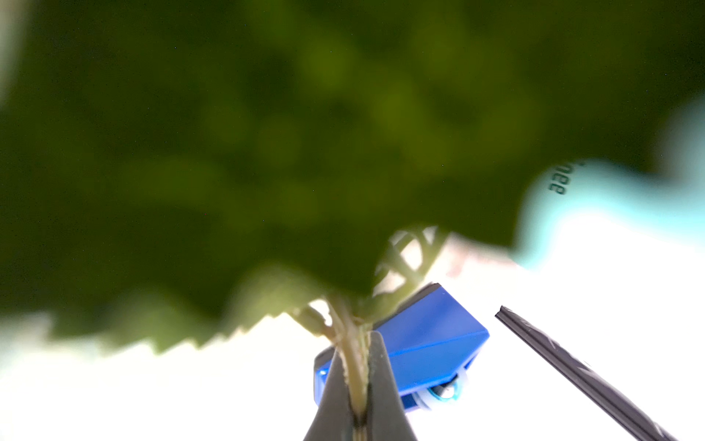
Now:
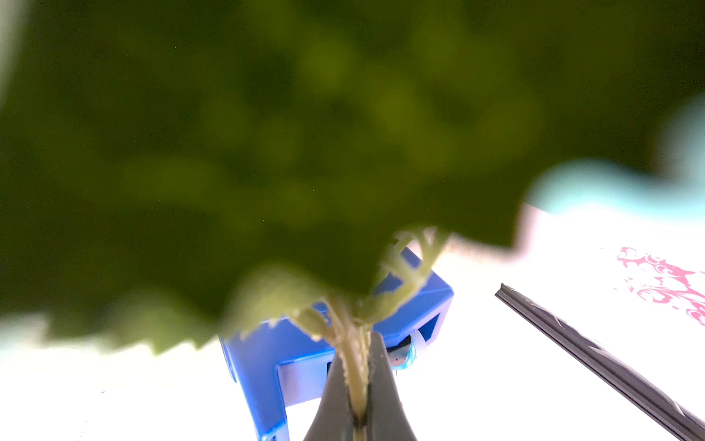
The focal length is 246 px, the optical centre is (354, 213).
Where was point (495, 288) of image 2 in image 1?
[496, 310]
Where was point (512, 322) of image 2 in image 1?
[509, 342]
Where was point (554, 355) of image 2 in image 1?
[547, 375]
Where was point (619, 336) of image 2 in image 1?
[607, 361]
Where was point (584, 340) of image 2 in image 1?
[574, 362]
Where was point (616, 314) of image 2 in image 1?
[605, 342]
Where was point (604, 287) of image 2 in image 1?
[595, 318]
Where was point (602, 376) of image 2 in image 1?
[591, 396]
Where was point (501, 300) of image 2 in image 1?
[501, 321]
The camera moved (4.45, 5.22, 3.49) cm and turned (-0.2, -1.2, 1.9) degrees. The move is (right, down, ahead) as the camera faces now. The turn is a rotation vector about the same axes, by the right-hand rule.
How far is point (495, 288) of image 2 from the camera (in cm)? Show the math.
Same point in image 1: (496, 310)
Lens distortion: small
Corrected for the turn = (496, 310) rotated by (0.2, 1.2, -1.9) degrees = (506, 305)
Shift in y = 305 - 288 = 17 px
Pixels from centre = 305 - 213 = 92 px
Depth = (focal length * move down - pixels from centre * move ahead) / shift = (246 * 5.22 - 92 * 3.49) / 17 = (1284.12 - 321.08) / 17 = 963.04 / 17 = 56.6 cm
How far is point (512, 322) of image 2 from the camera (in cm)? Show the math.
Same point in image 1: (509, 342)
Lens distortion: small, but non-square pixels can throw off triangulation
Estimated depth: about 64.1 cm
